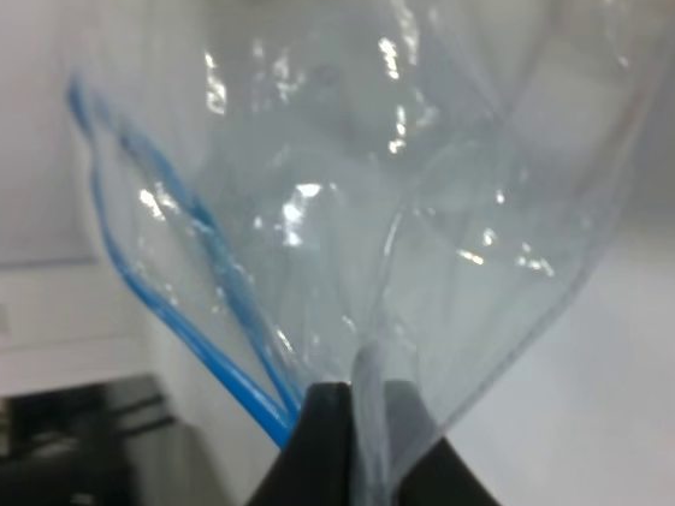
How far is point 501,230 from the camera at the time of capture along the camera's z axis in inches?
7.10

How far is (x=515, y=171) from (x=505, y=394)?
0.06 meters

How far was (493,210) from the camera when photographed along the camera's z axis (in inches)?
7.13

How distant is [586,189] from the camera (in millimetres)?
158

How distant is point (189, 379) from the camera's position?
0.49m

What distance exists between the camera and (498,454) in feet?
0.64

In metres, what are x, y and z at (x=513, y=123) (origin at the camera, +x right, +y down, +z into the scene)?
(0.042, -0.031, 0.173)

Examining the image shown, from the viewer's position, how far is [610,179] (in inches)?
5.96

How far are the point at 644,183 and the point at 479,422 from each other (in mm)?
86

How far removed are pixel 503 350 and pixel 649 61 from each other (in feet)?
0.26

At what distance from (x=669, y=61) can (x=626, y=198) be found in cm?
2.8

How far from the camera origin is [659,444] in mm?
147

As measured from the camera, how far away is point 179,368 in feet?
1.67

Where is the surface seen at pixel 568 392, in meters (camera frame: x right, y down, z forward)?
(0.054, 0.032, 0.169)

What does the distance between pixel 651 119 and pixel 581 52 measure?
23 millimetres

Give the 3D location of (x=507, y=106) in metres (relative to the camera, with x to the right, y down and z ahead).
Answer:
(0.041, -0.035, 0.174)

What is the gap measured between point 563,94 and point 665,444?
7.6cm

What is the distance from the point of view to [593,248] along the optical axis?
0.517ft
